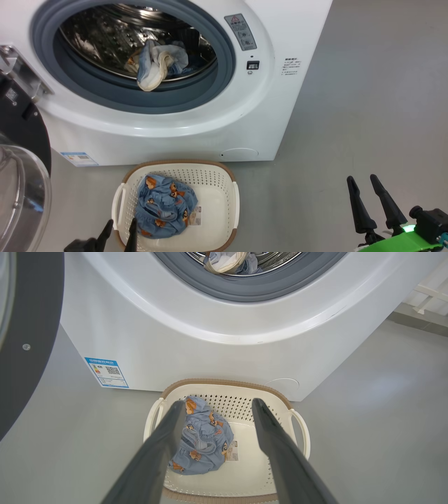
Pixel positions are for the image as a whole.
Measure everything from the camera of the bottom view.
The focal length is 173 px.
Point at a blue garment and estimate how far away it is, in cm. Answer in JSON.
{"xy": [204, 441], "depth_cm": 37.9}
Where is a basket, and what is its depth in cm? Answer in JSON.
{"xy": [224, 382], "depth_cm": 38.1}
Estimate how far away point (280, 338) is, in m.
0.33
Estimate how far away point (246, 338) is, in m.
0.33
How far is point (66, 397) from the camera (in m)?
0.42
